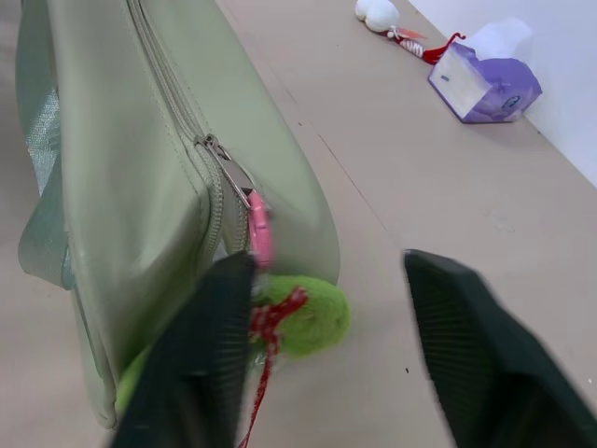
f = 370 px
Going straight from the pink clip @ (259, 229) to the spot at pixel (83, 177) covers 2 in.
As the crow flies, the spot at pixel (571, 392) to the spot at pixel (77, 38) is 6 in.
The depth of the green plush keychain @ (312, 314) is 4 in.
